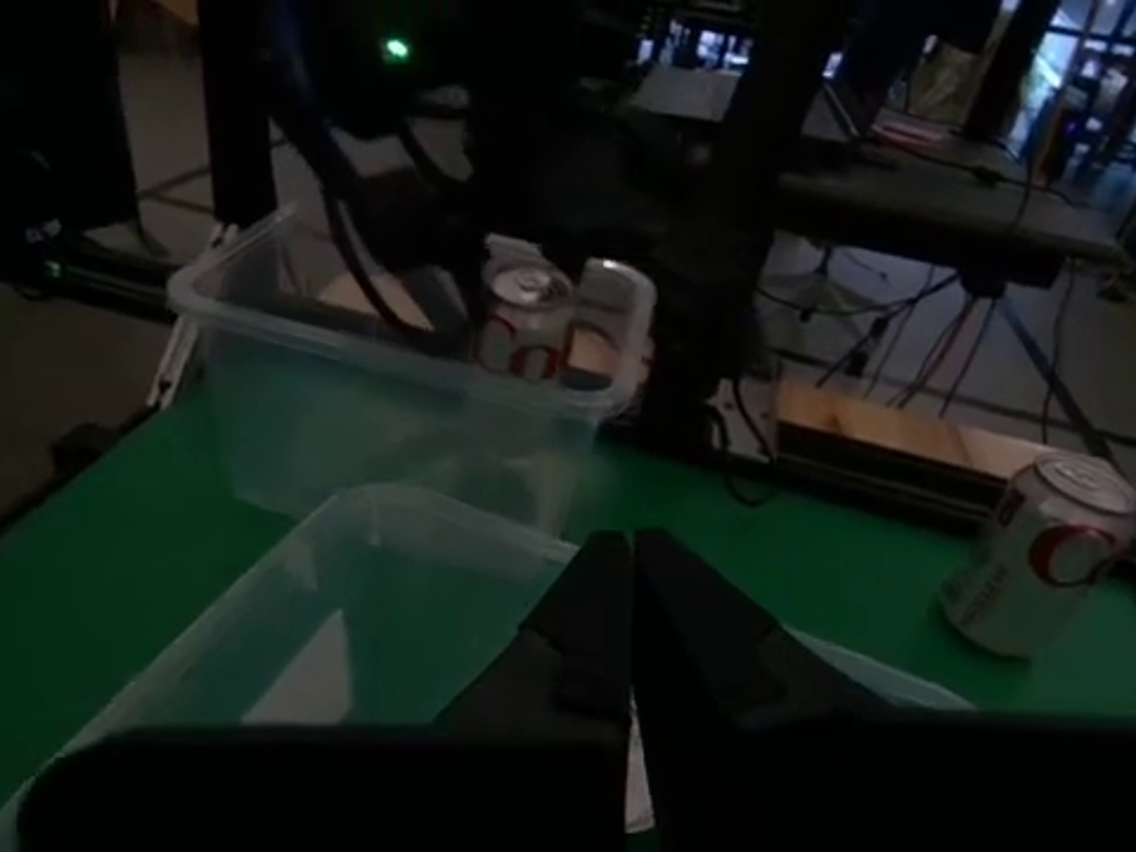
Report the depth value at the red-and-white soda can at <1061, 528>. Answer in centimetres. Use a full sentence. From the lens, the red-and-white soda can at <1061, 528> is about 42.7 centimetres away.
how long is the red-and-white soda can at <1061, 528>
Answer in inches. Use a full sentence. The estimate for the length of the red-and-white soda can at <1061, 528> is 5.1 inches.
